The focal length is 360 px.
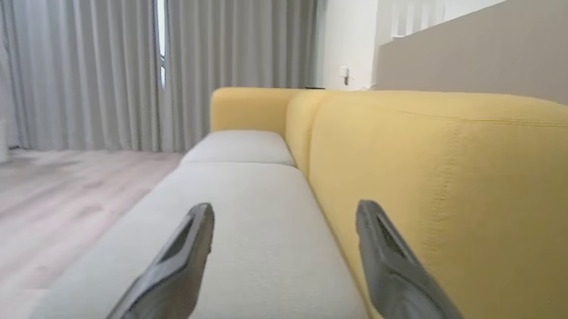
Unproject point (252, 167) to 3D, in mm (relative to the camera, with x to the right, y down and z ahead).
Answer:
(-126, 34, 1423)

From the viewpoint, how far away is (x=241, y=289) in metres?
0.569

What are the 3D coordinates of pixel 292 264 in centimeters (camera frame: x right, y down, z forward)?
(1.5, 19.7, 65.3)

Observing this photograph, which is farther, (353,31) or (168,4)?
(168,4)

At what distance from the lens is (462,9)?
143.9 centimetres

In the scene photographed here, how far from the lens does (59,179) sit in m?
2.468

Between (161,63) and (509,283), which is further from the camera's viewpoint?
(161,63)

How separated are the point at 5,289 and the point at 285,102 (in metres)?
2.016

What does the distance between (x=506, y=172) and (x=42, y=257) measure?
1.576 metres

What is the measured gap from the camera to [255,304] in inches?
21.34

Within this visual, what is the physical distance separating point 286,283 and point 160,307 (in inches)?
21.68

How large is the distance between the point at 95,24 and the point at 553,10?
3649mm

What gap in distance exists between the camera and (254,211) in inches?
35.32

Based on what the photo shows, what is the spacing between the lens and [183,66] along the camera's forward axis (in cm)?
348.3

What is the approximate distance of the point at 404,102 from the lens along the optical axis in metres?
0.692

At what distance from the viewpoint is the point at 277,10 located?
11.323ft

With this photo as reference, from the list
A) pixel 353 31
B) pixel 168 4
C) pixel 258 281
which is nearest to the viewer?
pixel 258 281
